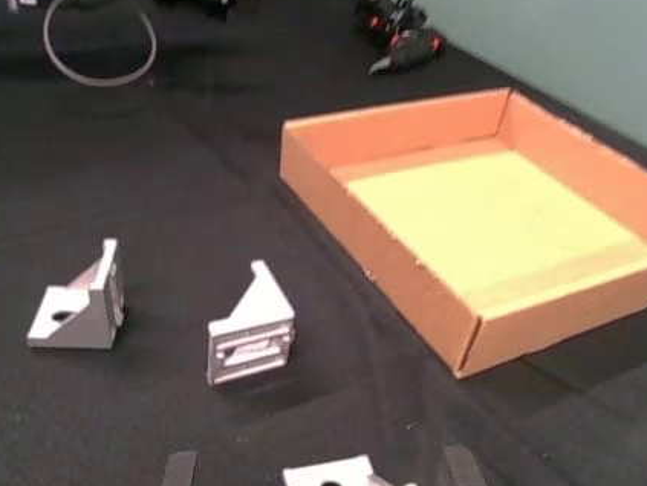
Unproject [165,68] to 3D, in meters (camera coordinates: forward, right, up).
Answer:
(0.547, -0.146, 0.162)

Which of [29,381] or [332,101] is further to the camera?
[332,101]

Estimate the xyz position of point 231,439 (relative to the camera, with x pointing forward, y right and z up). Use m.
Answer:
(0.252, -0.039, -0.083)

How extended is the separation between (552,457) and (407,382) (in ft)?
0.226

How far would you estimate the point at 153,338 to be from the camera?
0.289 metres

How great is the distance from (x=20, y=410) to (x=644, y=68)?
2.717 ft

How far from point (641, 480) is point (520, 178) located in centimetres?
24.7

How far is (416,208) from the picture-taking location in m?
0.410

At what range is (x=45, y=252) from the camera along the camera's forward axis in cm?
32.7

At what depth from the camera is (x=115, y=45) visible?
1.888 feet

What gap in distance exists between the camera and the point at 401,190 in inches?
16.78

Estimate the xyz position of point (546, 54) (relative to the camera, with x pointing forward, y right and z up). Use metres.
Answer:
(0.923, 0.330, 0.281)

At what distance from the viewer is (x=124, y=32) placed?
0.604 m

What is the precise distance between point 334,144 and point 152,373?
21.9 cm

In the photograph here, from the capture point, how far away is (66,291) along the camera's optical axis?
0.296 metres

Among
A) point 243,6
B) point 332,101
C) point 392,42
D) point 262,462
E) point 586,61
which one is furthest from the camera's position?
point 586,61

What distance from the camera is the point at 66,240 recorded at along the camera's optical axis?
1.108 feet

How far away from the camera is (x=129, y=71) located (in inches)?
20.94

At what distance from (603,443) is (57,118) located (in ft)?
1.369

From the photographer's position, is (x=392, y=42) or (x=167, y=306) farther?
(x=392, y=42)

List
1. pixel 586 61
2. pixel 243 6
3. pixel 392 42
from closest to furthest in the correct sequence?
pixel 243 6
pixel 392 42
pixel 586 61

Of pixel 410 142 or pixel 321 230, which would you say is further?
pixel 410 142

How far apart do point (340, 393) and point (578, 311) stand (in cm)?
13.1
